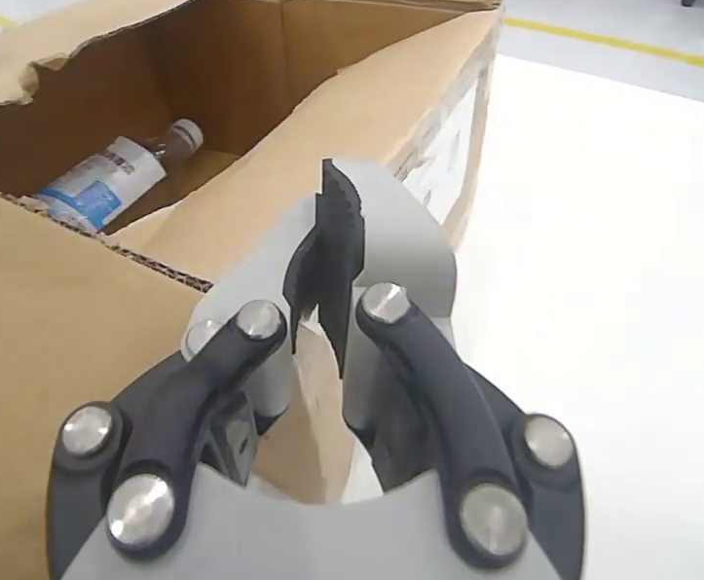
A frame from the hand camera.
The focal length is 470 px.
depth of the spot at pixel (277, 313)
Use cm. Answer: 8.7
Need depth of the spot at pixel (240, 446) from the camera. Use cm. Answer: 8.6
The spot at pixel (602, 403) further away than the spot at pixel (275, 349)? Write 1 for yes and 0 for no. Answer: 1
